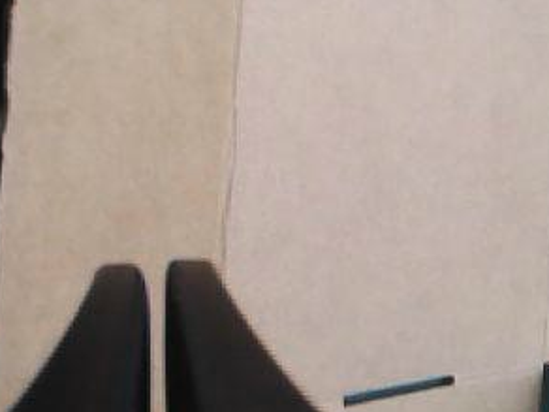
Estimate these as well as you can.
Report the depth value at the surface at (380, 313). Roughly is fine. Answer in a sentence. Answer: The camera sees the surface at (380, 313) at a depth of 13 inches.
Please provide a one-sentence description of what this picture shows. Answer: Two dark, tapered gripper fingers extend from the lower left over a pale, flat surface divided by a vertical seam, with a thin, dark blue-grey strip near the bottom edge.
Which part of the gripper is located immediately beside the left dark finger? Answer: The right dark finger
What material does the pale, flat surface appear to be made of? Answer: Possibly cardboard or paper
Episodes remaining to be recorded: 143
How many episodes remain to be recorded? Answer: 143 episodes
